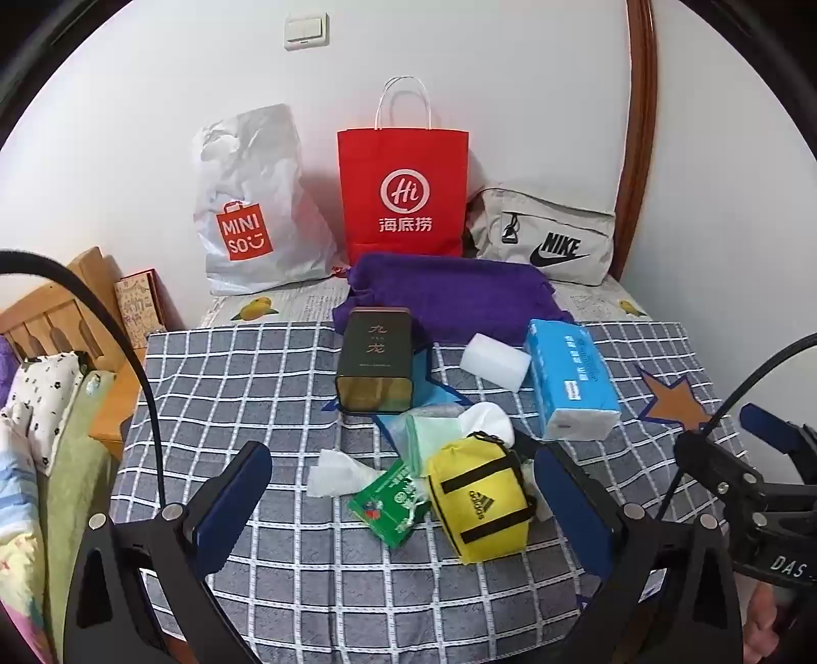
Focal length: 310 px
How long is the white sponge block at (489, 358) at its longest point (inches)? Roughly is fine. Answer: 3 inches
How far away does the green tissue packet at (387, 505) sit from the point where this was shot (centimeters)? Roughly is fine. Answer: 25 centimeters
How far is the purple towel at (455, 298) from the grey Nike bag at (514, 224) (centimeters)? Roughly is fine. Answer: 21 centimeters
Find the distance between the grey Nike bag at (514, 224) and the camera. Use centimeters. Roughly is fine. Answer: 55 centimeters
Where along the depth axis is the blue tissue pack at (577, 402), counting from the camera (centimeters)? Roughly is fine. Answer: 29 centimeters
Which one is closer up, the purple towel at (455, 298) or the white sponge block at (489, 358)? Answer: The white sponge block
